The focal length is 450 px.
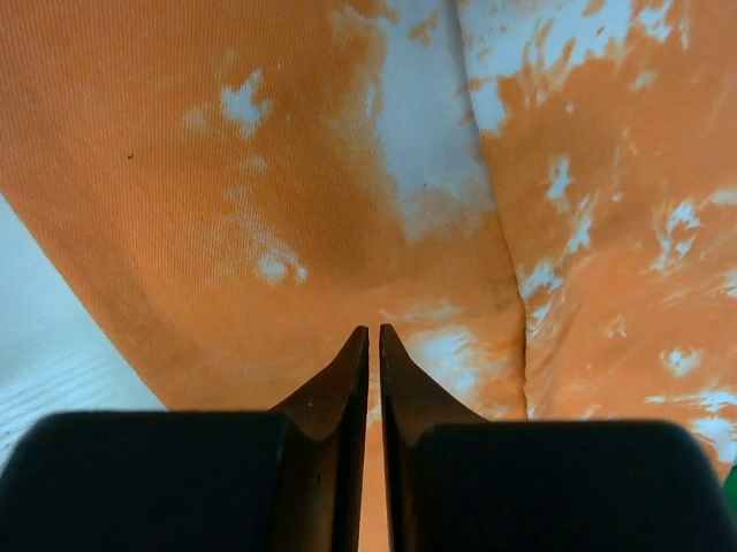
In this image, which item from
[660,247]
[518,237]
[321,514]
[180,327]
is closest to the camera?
[321,514]

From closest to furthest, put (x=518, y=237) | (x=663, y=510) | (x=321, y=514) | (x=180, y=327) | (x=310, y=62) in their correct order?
(x=663, y=510) → (x=321, y=514) → (x=310, y=62) → (x=180, y=327) → (x=518, y=237)

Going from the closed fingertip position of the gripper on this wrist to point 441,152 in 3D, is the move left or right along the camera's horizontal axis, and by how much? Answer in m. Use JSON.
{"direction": "right", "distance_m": 0.024}

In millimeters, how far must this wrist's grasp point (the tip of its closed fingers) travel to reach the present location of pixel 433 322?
60

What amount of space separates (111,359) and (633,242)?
220mm

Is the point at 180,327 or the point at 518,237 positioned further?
the point at 518,237

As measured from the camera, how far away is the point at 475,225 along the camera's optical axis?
17.3cm

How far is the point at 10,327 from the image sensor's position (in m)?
0.142

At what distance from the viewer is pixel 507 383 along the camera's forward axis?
250 mm

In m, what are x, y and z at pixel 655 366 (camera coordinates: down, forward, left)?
(0.054, 0.270, -0.169)

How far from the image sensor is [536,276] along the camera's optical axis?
19.6 centimetres

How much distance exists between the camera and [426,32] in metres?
0.126

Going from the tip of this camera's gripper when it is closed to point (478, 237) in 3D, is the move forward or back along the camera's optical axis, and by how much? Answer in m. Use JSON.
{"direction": "forward", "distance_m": 0.029}

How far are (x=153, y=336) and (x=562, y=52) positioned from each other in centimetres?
16.7

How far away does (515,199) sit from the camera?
171 millimetres

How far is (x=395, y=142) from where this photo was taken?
14.4 centimetres

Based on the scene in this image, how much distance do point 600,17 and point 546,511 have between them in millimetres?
154

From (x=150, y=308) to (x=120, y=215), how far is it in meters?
0.037

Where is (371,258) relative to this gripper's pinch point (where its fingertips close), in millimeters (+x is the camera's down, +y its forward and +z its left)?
(-26, 19, 0)

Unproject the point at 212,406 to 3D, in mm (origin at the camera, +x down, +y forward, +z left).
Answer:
(55, 192, 69)

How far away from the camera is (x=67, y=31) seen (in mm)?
101

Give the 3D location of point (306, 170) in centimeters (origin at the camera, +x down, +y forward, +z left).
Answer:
(-3.3, 14.0, 2.1)

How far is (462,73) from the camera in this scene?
0.136 meters

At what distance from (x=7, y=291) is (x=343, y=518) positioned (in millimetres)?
132

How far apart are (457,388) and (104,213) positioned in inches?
7.10

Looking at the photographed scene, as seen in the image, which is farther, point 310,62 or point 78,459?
point 310,62

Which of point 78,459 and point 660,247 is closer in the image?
point 78,459
